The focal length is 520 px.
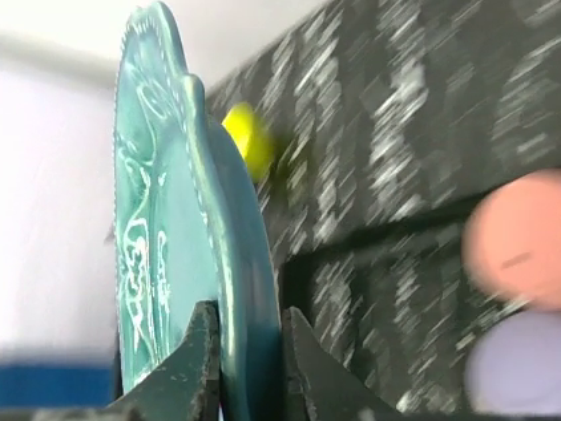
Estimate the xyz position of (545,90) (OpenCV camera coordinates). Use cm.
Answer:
(21.4, -9.6, 43.2)

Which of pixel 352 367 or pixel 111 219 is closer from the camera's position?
pixel 352 367

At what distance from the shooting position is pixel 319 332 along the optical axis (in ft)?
1.987

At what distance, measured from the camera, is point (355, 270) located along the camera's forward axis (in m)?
0.576

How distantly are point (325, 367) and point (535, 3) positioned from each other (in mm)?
465

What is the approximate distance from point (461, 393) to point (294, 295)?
24.6 cm

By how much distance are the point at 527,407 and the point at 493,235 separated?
3.29 inches

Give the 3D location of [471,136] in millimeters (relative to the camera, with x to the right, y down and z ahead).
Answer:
(173, -67, 484)

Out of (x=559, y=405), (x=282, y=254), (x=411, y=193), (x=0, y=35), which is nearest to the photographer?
(x=559, y=405)

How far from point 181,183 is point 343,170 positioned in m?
0.451

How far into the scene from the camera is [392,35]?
60.3 centimetres

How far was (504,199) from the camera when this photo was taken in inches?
10.52

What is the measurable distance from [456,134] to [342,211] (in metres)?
0.166

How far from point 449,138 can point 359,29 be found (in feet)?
0.736

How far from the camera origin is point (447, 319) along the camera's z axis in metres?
0.464

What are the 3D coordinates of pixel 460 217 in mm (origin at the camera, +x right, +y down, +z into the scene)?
(141, 6, 414)

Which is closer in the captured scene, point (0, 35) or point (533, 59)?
point (533, 59)

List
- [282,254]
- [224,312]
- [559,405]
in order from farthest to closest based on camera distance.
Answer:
[282,254], [559,405], [224,312]

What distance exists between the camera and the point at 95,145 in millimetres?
917

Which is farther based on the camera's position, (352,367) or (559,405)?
(352,367)

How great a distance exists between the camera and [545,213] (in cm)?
24.8

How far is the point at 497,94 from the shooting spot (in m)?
0.468

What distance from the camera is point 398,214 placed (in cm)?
54.0
